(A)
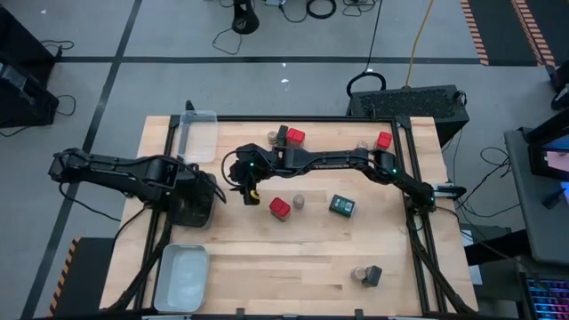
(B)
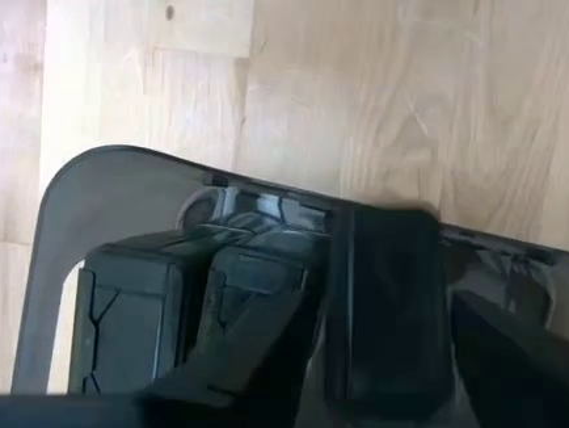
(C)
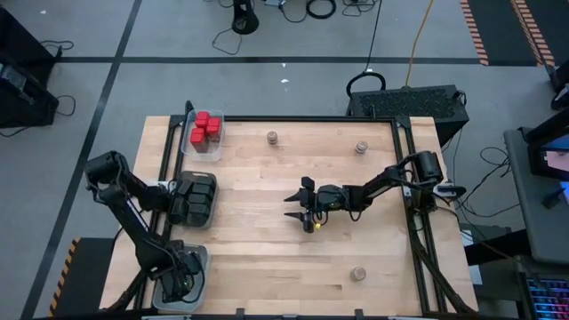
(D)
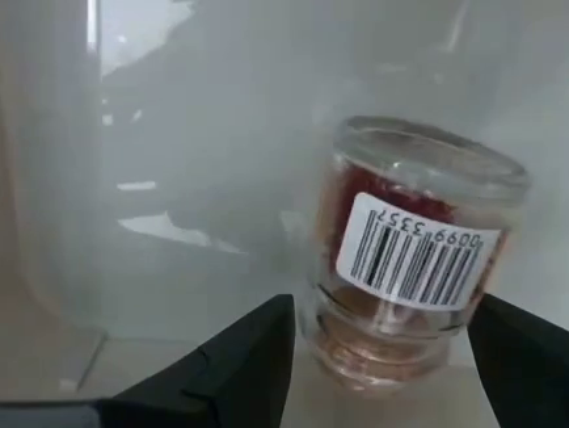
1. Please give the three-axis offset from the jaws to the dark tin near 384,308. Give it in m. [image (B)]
0.001 m right; 0.008 m up; 0.012 m back
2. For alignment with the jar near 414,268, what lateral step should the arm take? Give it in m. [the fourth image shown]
0.006 m right
